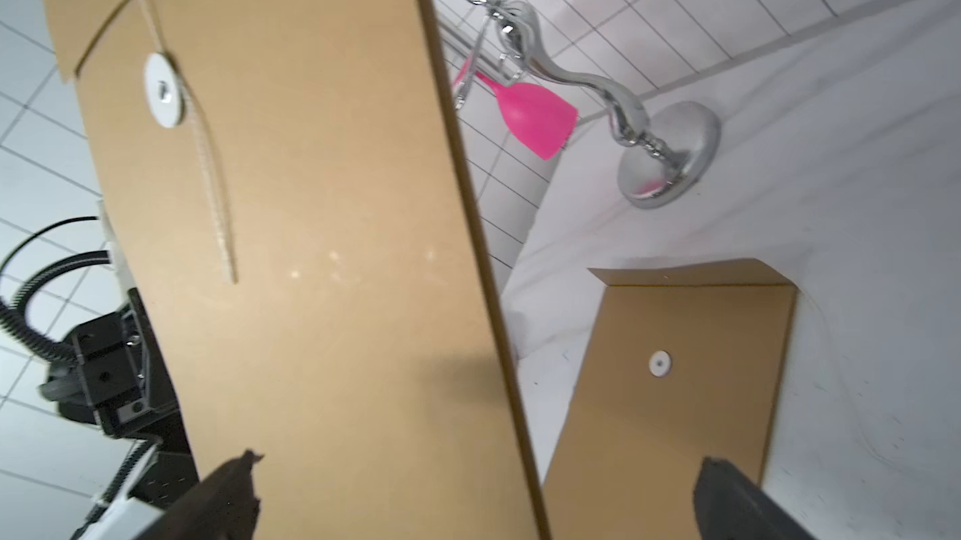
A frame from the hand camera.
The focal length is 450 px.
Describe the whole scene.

A tan envelope with a white button and a string fills much of the left side, close to the camera, while a similar one lies on a pale marbled surface. Behind them are a shiny silver stand with a round base and a bright pink object, in front of white tiles. Black machinery with ribbed cables shows at the left, and two dark gripper tips poke in at the bottom.

Right or left: which way to slide the gripper toward the bag near (326, 241)? Tell me briefly.

The bag near (326, 241) lies to the gripper's left.

Would the hand remain short of the bag near (326, 241) following a 20 mm forward move along its axis?

yes

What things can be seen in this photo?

Two brown envelopes with string closures, a silver lamp-like stand, a bright pink object, black robot parts with cables, and dark gripper tips.

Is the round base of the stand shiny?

Yes, it is shiny.

